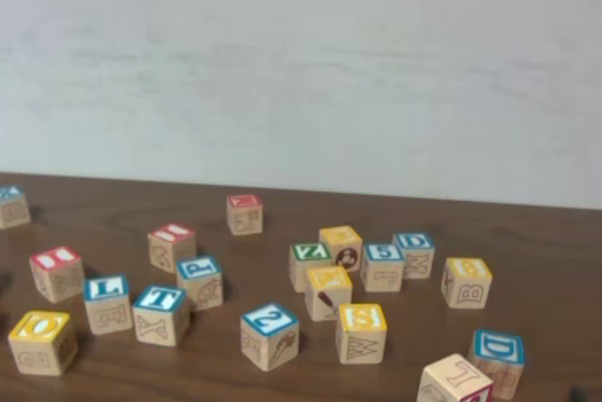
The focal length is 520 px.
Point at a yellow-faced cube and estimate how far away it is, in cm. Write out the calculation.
Pixel: (467, 272)
Opposite edges: (442, 283), (490, 283)
Size in the image = 490 - 442 = 48 px
Real size ≈ 3.7 cm
Depth = focal length · real size / size in the image = 520 · 3.7 / 48 = 40.1 cm
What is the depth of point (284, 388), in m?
0.339
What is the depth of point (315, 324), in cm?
39.9
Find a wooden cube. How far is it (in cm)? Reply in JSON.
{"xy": [456, 388], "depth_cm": 30.3}
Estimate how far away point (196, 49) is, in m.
0.546
